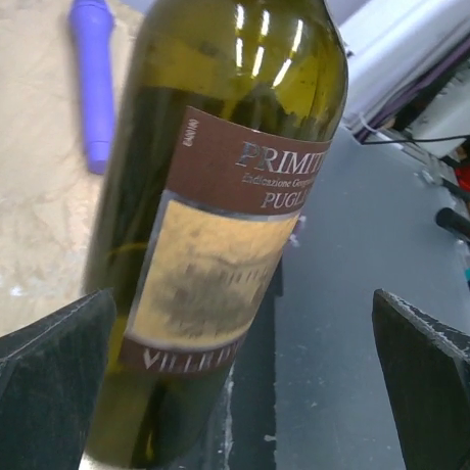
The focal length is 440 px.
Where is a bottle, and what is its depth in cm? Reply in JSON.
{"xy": [233, 97], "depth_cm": 11.9}
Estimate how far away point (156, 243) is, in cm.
13.5
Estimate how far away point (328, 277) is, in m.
0.539
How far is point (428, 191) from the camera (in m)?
0.834
